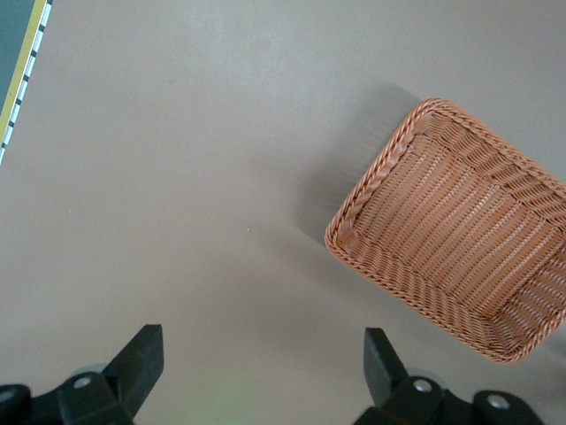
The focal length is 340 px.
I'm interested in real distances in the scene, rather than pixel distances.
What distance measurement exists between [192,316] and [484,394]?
56.1cm

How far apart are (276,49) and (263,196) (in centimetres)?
21.2

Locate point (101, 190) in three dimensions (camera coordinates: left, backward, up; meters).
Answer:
(0.302, -0.558, 0.042)

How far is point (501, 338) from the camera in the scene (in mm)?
510

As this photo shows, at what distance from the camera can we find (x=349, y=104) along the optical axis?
488 mm

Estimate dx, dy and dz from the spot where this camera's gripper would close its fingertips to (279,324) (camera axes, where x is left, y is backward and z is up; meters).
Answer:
(0.000, -0.423, -0.123)

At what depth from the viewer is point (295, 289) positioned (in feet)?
1.86

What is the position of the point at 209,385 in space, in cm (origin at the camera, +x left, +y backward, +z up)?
(14.2, -63.3, -31.4)

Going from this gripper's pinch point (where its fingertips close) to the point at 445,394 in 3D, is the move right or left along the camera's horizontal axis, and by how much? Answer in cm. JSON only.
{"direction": "right", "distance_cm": 5.8}

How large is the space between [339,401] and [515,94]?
566mm

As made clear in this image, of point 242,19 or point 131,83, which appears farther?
point 131,83

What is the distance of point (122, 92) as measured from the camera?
1.692ft

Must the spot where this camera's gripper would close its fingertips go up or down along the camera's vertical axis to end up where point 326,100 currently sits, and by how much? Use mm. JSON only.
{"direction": "up", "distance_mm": 228}

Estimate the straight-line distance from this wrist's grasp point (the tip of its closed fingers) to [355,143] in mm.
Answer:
392

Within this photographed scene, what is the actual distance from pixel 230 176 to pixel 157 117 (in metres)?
0.14

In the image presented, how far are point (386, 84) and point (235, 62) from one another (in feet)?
0.71

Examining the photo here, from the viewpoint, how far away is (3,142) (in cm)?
55.3

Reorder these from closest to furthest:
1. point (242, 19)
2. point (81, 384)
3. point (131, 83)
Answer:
point (81, 384) < point (242, 19) < point (131, 83)

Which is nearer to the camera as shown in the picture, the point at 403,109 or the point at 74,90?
the point at 403,109

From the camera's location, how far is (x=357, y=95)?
1.587 feet

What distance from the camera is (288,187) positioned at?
52.7 cm

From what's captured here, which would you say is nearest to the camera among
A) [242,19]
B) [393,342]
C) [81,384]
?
[81,384]

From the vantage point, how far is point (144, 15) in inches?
19.12

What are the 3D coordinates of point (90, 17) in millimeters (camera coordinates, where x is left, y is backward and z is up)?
(283, -493, 289)

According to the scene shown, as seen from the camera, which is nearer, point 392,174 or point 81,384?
point 81,384

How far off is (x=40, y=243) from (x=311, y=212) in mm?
476

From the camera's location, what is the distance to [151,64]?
502mm
